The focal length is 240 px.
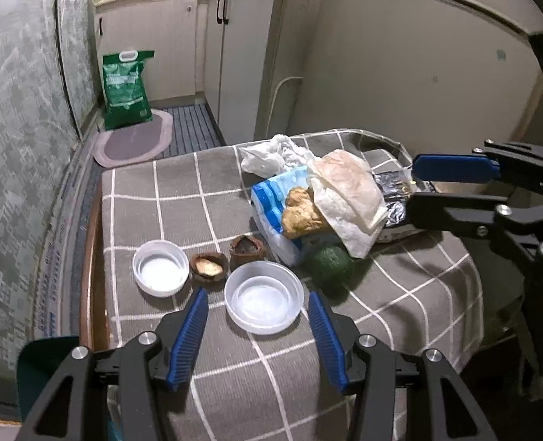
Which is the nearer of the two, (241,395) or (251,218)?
(241,395)

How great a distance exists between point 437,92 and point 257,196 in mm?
238

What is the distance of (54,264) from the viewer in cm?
43.4

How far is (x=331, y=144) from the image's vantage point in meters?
0.205

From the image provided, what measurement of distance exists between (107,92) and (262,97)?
37.21 inches

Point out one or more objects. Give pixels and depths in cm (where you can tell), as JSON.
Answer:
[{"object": "smaller white lid", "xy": [161, 267], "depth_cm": 12.2}, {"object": "crumpled paper bag", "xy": [349, 198], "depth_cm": 13.1}, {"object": "shallow clear lid", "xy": [264, 303]}, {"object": "worktop", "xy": [259, 396], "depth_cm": 7.9}, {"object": "dark green avocado", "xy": [331, 267], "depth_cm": 12.5}, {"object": "blue-and-white wrapper", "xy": [273, 204], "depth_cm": 14.5}]

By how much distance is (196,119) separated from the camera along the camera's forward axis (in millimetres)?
1134

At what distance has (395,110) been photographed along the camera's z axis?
0.257 m

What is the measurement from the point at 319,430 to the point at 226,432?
0.047 meters

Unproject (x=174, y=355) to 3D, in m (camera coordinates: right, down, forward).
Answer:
(-0.032, 0.045, 0.066)

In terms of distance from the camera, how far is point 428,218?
9.2 cm

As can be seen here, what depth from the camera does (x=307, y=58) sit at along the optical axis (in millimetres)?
409

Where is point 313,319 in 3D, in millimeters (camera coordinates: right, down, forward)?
(20, 46, 103)

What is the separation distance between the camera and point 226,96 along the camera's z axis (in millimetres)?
770

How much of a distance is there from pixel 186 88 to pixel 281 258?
4.477 feet

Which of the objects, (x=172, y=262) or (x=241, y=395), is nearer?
(x=241, y=395)

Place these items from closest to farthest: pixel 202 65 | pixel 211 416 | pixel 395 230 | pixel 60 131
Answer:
pixel 211 416
pixel 395 230
pixel 60 131
pixel 202 65

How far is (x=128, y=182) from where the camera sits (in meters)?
0.147
